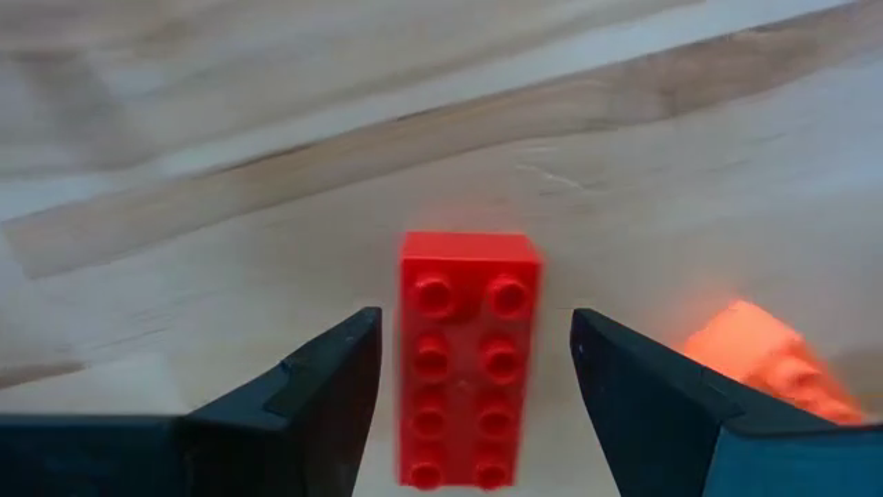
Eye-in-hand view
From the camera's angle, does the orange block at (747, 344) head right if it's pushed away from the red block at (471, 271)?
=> yes
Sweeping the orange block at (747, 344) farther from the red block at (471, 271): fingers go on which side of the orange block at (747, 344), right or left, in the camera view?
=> left
